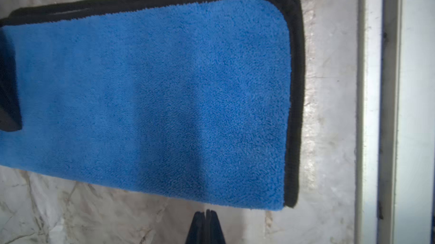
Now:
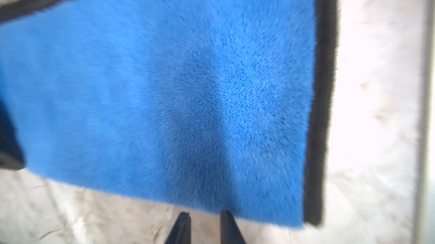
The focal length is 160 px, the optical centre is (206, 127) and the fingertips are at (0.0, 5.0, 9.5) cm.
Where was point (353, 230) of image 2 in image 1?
[314, 232]
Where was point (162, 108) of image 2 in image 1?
[169, 109]
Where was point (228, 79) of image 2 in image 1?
[227, 90]
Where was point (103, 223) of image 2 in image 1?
[87, 226]
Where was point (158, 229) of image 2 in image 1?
[146, 233]
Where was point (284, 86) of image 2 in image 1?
[269, 98]
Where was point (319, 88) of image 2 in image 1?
[294, 100]
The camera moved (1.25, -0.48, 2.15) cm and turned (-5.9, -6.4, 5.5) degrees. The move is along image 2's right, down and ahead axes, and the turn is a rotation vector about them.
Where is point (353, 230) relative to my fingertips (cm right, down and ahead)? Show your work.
In image 1: (314, 232)
Lens distortion: small
With the camera's turn undone = (314, 232) rotated by (5.9, 6.4, -5.5) degrees = (344, 206)
Parallax in y = 206 - 230 = -24 px
Pixels from centre = 206 - 127 = 79 px
Depth = (focal length × move down - pixels from centre × move ahead) / parallax = (160 × (-0.48) - 79 × 2.15) / (-24) = (-76.8 - 169.85) / (-24) = -246.65 / (-24) = 10.3 cm
Right of the camera ≈ 9.5 cm
Down from the camera ≈ 6.2 cm
Offset = (right, down, depth) - fingertips = (9.5, 6.2, 10.3) - (0.0, 5.0, 9.5) = (9.5, 1.2, 0.8) cm
Would the fingertips close on that exact spot? no
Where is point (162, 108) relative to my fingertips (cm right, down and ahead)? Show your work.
In image 1: (169, 109)
Lens distortion: small
With the camera's turn undone = (169, 109) rotated by (5.9, 6.4, -5.5) degrees = (185, 95)
Parallax in x = 185 - 162 = 23 px
Pixels from centre = 185 - 206 = -21 px
Depth = (focal length × move right - pixels from centre × move ahead) / parallax = (160 × 1.25 - (-21) × 2.15) / 23 = (200 - (-45.15)) / 23 = 245.15 / 23 = 10.7 cm
Right of the camera = (x - centre x) × depth / focal length = (162 - 206) × 10.7 / 160 = -2.9 cm
Down from the camera = (y - centre y) × depth / focal length = (108 - 127) × 10.7 / 160 = -1.3 cm
Offset = (right, down, depth) - fingertips = (-2.9, -1.3, 10.7) - (0.0, 5.0, 9.5) = (-2.9, -6.3, 1.2) cm
Would the fingertips close on that exact spot? no
